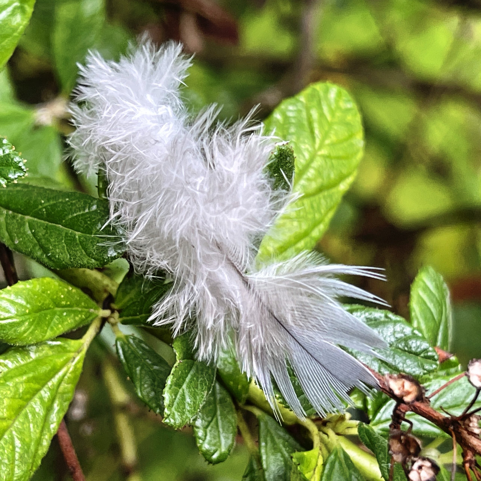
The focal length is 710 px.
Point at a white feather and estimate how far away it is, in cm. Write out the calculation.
Location: (213, 228)
Opposite edges: (89, 57), (340, 407)
Apparent span = √((340 - 89)² + (407 - 57)²) = 431 px
True span ≈ 5.3 cm
Depth = focal length · true span / apparent span = 710 · 5.3 / 431 = 8.7 cm
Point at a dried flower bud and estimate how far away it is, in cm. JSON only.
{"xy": [405, 387], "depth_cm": 7.5}
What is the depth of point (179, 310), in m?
0.086
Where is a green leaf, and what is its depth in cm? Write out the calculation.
Location: (314, 164)
Opposite edges: (290, 258), (332, 84)
Apparent span = √((332 - 290)² + (258 - 84)²) = 179 px
True span ≈ 2.5 cm
Depth = focal length · true span / apparent span = 710 · 2.5 / 179 = 9.9 cm
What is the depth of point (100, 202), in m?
0.086
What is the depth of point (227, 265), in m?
0.088
